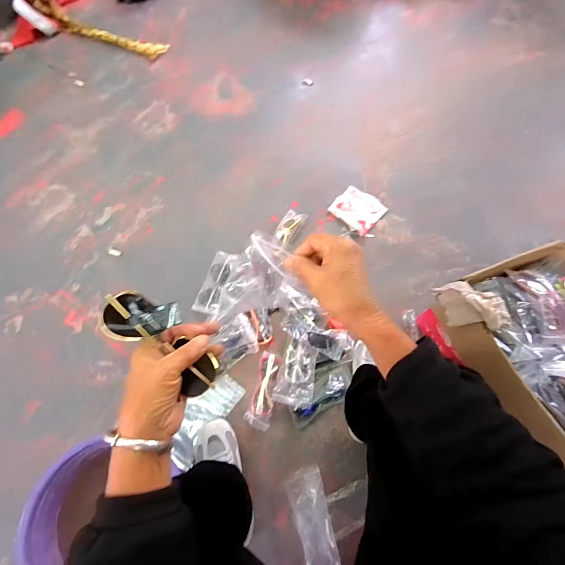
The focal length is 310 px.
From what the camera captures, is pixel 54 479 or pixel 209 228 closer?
pixel 54 479

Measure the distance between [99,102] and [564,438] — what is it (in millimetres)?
1689

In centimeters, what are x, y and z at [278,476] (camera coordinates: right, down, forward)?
(-0.9, 43.6, 70.2)

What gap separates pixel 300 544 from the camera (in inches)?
25.28

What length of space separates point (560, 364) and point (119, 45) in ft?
6.14

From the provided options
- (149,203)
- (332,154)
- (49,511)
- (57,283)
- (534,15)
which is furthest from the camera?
(534,15)

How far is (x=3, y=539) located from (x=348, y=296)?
0.88 meters

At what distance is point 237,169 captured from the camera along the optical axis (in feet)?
3.54

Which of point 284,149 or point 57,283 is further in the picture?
point 284,149

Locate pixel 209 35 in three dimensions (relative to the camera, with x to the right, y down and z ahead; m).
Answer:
(-0.319, -1.071, 1.352)

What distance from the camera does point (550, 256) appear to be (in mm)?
655

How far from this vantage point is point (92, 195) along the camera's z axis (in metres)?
1.02

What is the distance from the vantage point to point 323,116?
119.3 cm

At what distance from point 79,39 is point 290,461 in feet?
6.03

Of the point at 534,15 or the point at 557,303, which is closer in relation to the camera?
the point at 557,303

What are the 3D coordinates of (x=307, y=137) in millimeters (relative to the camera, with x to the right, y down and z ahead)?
(93, -539, 1160)

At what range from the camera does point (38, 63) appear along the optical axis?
4.195 feet

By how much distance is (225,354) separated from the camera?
79.6 cm

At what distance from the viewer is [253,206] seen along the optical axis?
3.396 feet

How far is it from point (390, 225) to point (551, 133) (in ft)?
3.09

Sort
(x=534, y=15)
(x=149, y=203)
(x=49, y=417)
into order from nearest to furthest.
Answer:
1. (x=49, y=417)
2. (x=149, y=203)
3. (x=534, y=15)

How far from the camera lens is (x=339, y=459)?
2.367ft

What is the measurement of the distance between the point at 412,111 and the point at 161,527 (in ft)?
4.63
